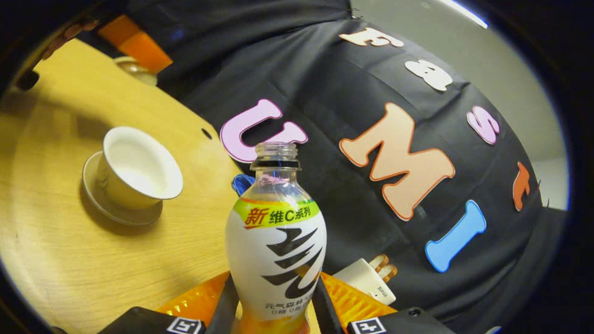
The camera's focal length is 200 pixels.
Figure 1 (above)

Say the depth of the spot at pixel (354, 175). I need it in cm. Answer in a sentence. Seen from the camera, the spot at pixel (354, 175) lies at a depth of 60.0 cm.
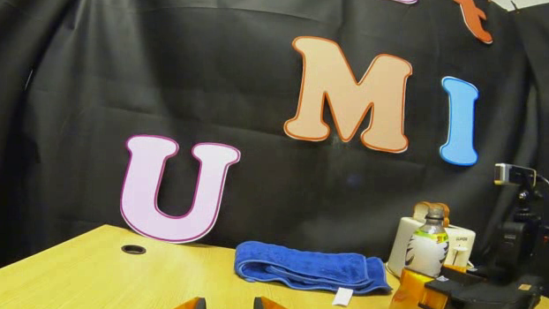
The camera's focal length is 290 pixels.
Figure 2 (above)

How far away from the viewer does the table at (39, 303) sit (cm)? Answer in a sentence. The camera sees the table at (39, 303) at a depth of 20.1 cm.
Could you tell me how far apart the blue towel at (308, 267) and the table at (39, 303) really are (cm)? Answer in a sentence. The distance of the blue towel at (308, 267) from the table at (39, 303) is about 46.7 cm.
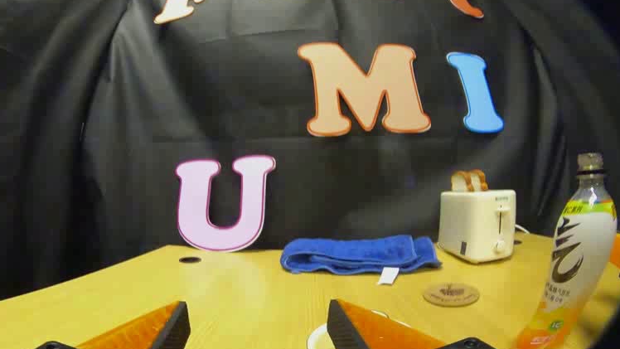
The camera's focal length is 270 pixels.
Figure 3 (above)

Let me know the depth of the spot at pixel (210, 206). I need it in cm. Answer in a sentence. Measured from the camera, the spot at pixel (210, 206) is 64.4 cm away.
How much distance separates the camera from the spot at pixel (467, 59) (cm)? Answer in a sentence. Relative to the camera, the spot at pixel (467, 59) sits at a depth of 64.3 cm.
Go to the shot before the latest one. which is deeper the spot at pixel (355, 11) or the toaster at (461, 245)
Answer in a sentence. Between the spot at pixel (355, 11) and the toaster at (461, 245), the object deeper in the scene is the spot at pixel (355, 11).
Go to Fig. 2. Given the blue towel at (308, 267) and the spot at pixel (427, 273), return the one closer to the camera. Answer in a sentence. Weighing the blue towel at (308, 267) against the spot at pixel (427, 273) for camera distance, the nearer is the spot at pixel (427, 273).
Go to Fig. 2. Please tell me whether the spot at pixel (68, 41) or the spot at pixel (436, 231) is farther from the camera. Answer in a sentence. Of the spot at pixel (68, 41) and the spot at pixel (436, 231), the camera is farther from the spot at pixel (68, 41).
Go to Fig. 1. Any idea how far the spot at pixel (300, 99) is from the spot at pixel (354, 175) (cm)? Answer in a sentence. From the spot at pixel (300, 99) to the spot at pixel (354, 175) it is 40.6 cm.
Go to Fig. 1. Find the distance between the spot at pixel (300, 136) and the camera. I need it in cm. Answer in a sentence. From the lens, the spot at pixel (300, 136) is about 69.9 cm away.
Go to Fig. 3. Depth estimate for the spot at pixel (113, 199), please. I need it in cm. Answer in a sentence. The range from the camera to the spot at pixel (113, 199) is 57.7 cm.
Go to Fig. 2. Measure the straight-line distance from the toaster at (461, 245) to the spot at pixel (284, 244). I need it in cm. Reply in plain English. Straight-line distance, the toaster at (461, 245) to the spot at pixel (284, 244): 41.1 cm.
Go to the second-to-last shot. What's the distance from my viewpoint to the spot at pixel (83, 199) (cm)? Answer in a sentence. The spot at pixel (83, 199) sits 57.4 cm from the camera.
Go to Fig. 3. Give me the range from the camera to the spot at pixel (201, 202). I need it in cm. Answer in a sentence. From the lens, the spot at pixel (201, 202) is about 63.5 cm away.
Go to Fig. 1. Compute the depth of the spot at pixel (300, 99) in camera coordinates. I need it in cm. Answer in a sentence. As far as I can tell, the spot at pixel (300, 99) is 75.0 cm from the camera.
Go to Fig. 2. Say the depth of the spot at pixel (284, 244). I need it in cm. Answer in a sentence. The camera is separated from the spot at pixel (284, 244) by 64.8 cm.
